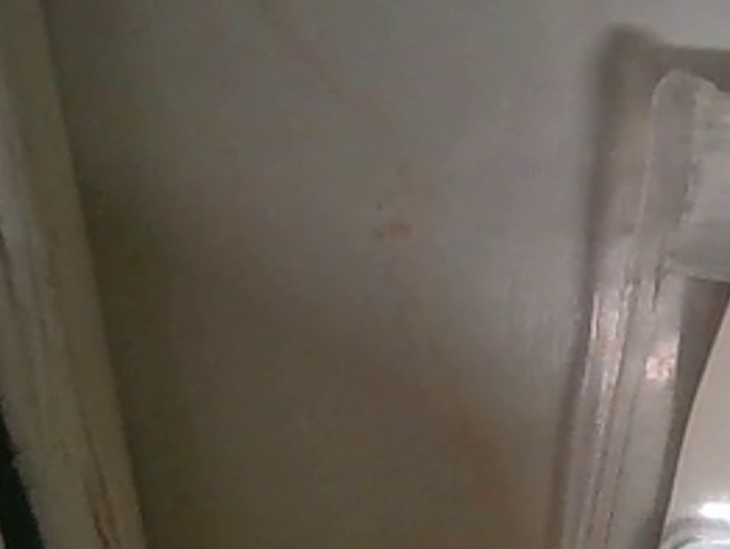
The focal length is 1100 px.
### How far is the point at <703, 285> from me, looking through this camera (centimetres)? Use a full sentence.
The z-distance from the camera to the point at <703, 285> is 7.3 cm.

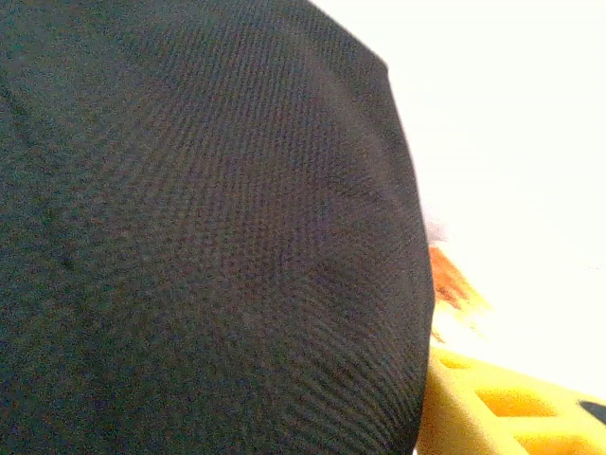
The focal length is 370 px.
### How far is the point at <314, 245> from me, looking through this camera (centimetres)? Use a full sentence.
The z-distance from the camera to the point at <314, 245> is 7.0 cm.

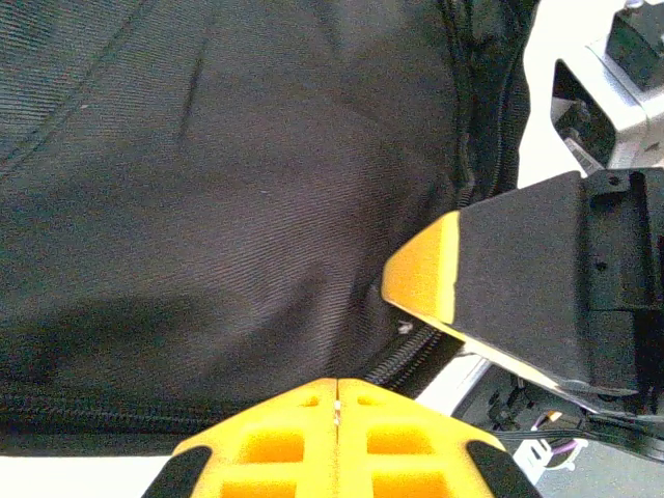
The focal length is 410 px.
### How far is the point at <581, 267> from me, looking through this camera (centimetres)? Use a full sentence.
The z-distance from the camera to the point at <581, 267> is 11.0 cm.

